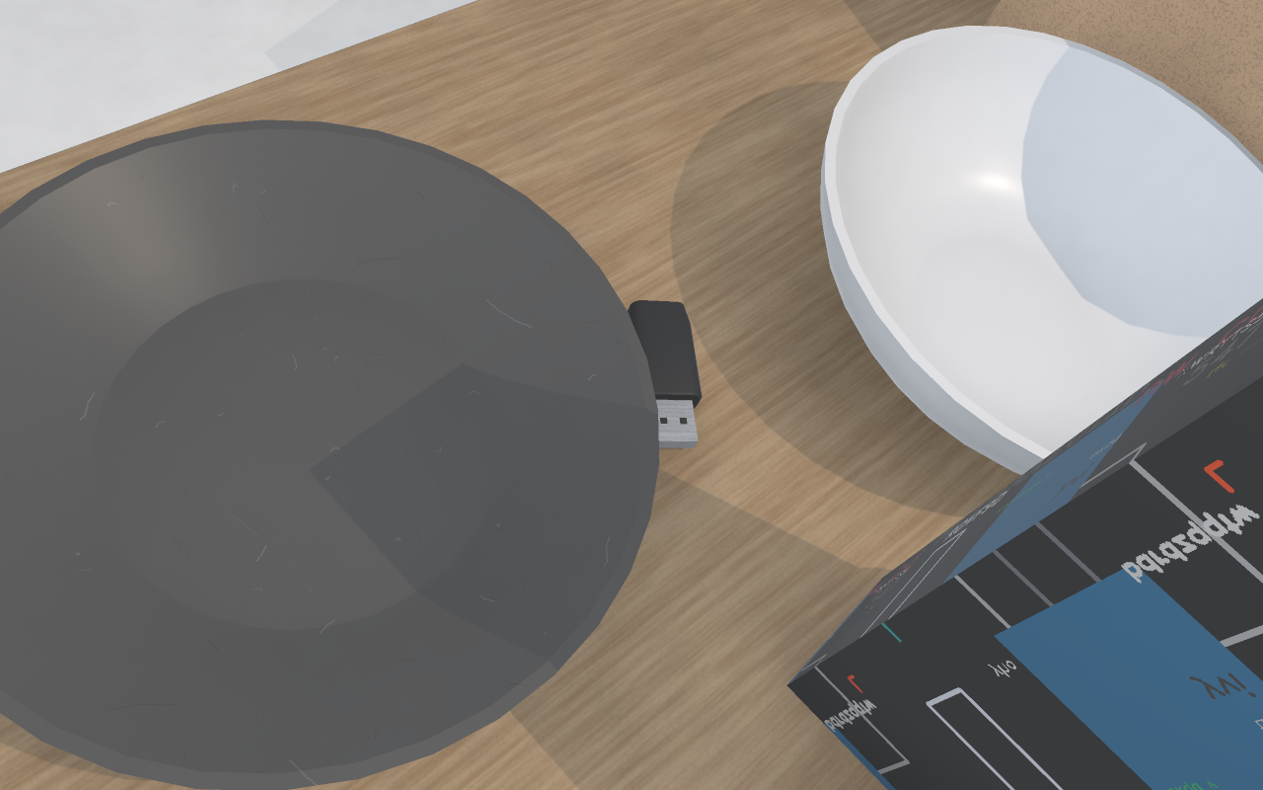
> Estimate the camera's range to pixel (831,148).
~269 millimeters
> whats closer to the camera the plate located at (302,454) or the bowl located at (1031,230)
the plate
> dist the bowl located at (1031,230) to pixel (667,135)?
~123 millimeters
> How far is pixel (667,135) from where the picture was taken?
~322 millimeters
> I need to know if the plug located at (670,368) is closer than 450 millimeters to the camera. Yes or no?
yes
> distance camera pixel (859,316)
~256 millimeters
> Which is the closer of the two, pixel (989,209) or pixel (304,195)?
pixel (304,195)
